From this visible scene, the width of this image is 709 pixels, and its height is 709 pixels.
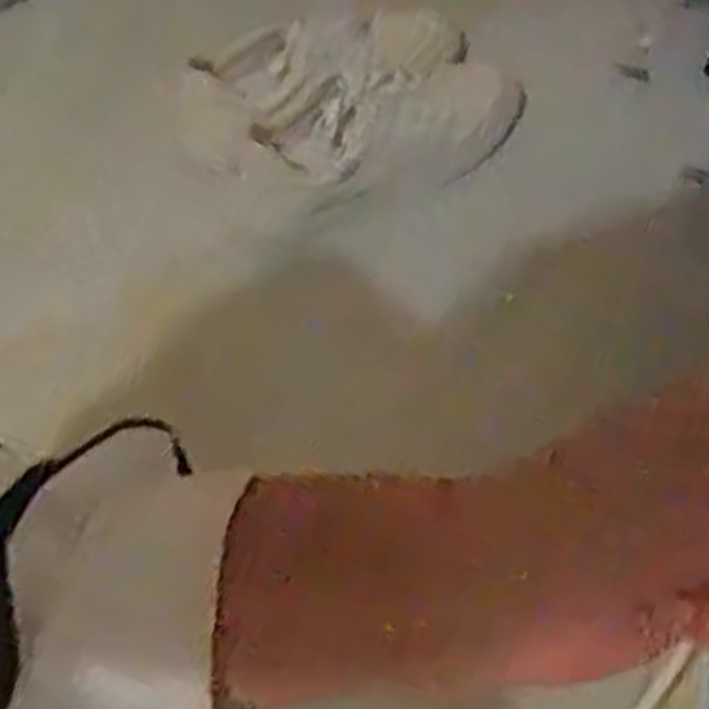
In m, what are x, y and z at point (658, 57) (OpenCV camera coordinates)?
(0.239, -0.234, 0.885)

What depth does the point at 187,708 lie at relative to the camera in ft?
1.083

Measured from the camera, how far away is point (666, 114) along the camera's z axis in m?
0.923

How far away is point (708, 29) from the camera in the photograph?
2.697ft

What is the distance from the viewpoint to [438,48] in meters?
1.047

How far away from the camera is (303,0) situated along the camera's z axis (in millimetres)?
1192

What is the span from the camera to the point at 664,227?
103.1 cm

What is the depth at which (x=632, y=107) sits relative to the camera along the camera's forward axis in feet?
3.118

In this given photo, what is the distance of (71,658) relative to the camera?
32.7cm

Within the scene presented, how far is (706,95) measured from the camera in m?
0.870
